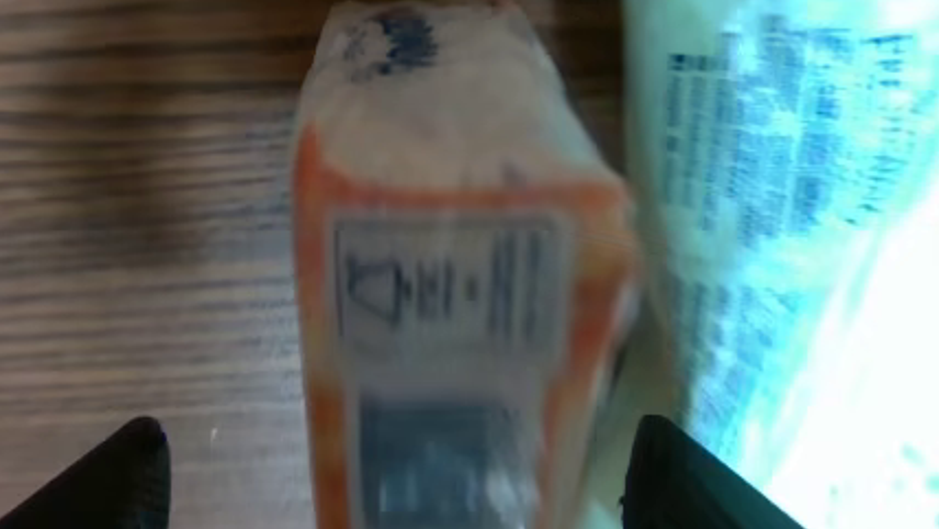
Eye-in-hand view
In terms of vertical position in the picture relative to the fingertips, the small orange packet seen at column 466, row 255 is further up.
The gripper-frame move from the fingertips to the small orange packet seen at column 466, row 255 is 0.7 centimetres right, 4.3 centimetres up and 2.1 centimetres back.
